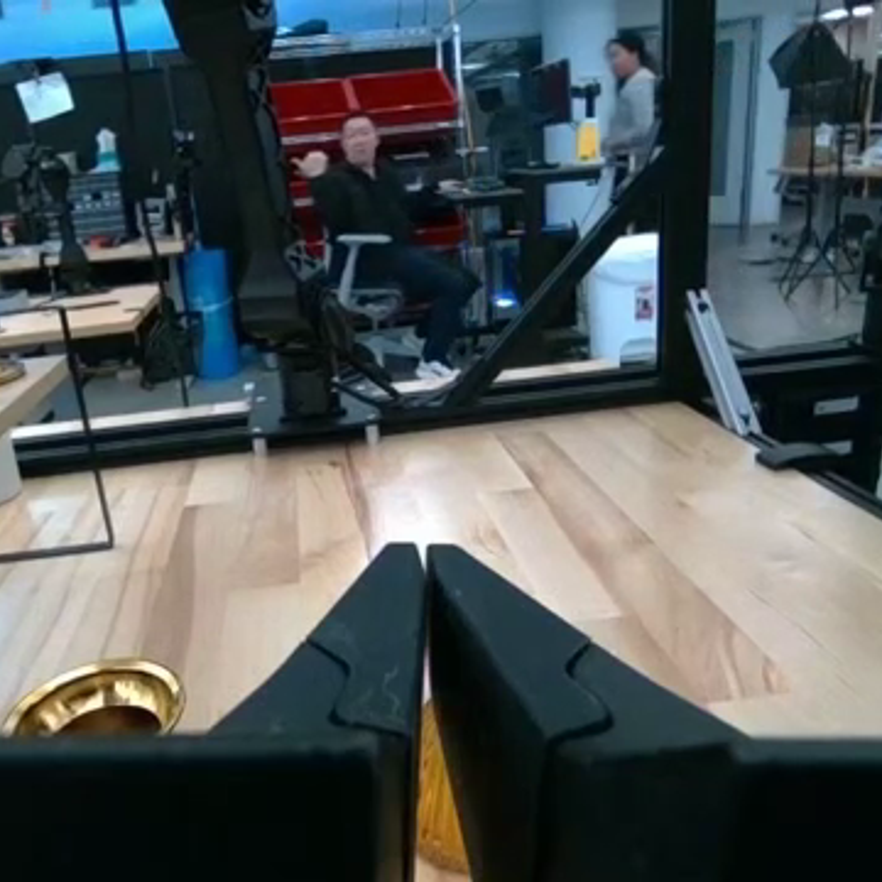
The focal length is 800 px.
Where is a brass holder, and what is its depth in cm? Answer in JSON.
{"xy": [113, 697], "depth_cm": 40.0}
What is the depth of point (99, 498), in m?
0.641
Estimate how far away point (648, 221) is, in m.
0.768
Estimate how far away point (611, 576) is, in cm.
47.9
